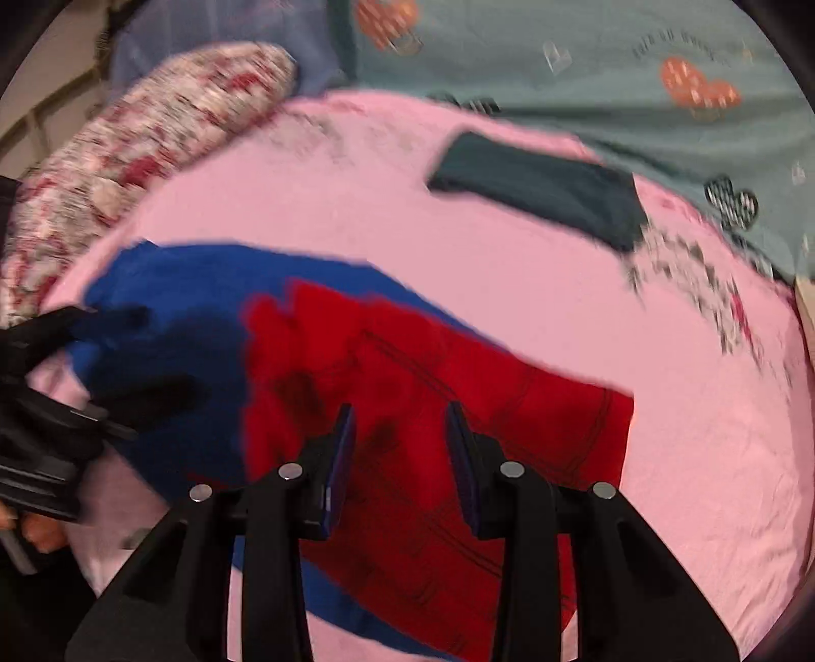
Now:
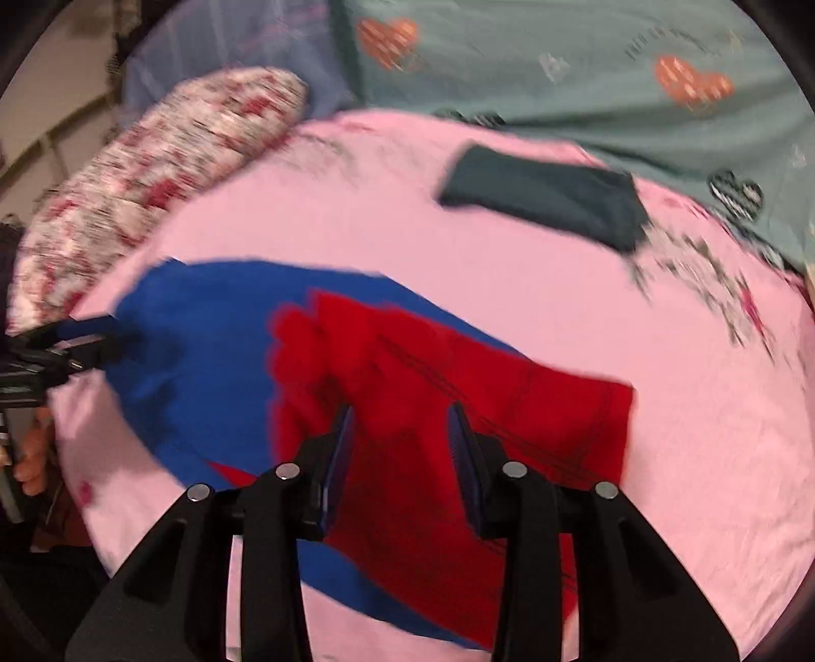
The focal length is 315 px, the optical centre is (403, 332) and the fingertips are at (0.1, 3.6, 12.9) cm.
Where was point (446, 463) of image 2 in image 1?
[438, 465]
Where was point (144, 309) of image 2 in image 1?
[115, 295]
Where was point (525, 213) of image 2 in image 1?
[520, 203]
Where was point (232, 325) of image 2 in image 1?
[207, 318]
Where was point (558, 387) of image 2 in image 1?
[556, 391]
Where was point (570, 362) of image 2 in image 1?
[568, 365]
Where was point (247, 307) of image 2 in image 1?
[224, 299]
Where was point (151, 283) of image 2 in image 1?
[122, 267]
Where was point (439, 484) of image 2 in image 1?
[429, 489]
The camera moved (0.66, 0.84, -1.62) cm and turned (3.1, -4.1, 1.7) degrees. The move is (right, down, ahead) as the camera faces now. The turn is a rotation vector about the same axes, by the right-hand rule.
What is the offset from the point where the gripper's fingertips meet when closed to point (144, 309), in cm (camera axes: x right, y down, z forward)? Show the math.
In image 1: (115, 295)
Lens distortion: too large to triangulate
Depth by eye ≈ 20.4 cm
Right of the camera ≈ -22.5 cm
Down from the camera ≈ -2.0 cm
Offset = (right, down, depth) - fingertips = (-22.5, -2.0, 20.4) - (0.1, 3.6, 12.9) = (-22.6, -5.6, 7.5) cm
Between the fingers? no
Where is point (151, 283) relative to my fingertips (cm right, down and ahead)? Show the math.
In image 1: (122, 267)
Lens distortion: too large to triangulate
Depth by eye ≈ 21.7 cm
Right of the camera ≈ -23.2 cm
Down from the camera ≈ -4.5 cm
Offset = (right, down, depth) - fingertips = (-23.2, -4.5, 21.7) - (0.1, 3.6, 12.9) = (-23.3, -8.1, 8.8) cm
Between the fingers? no
